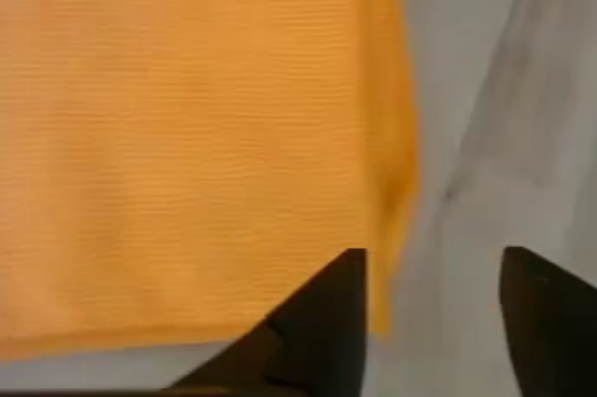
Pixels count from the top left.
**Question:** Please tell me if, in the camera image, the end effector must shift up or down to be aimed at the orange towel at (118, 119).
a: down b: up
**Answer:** b

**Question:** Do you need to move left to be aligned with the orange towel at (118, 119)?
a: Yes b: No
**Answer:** a

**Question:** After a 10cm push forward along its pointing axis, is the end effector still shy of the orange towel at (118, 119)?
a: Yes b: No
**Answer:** b

